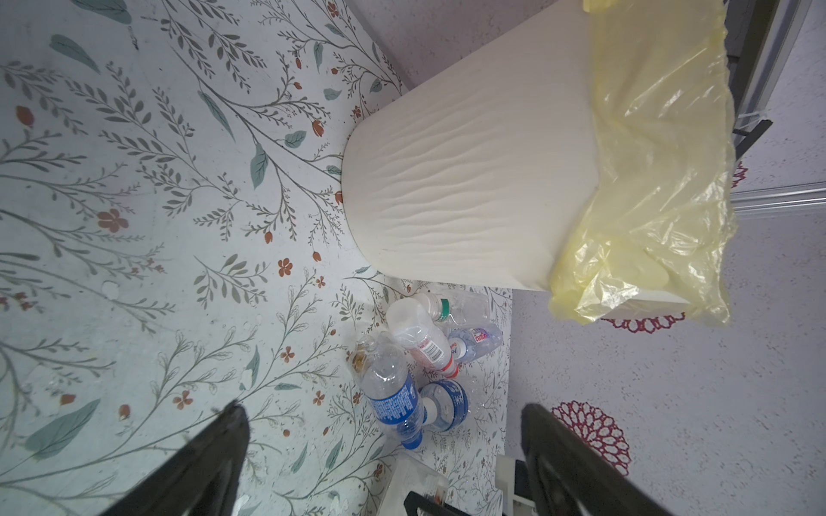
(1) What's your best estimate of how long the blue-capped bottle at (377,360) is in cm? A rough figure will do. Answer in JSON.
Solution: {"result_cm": 16}
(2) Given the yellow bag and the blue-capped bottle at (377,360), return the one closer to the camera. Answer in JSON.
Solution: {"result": "yellow bag"}
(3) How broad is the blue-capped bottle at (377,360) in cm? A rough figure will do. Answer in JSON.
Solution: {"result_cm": 5}
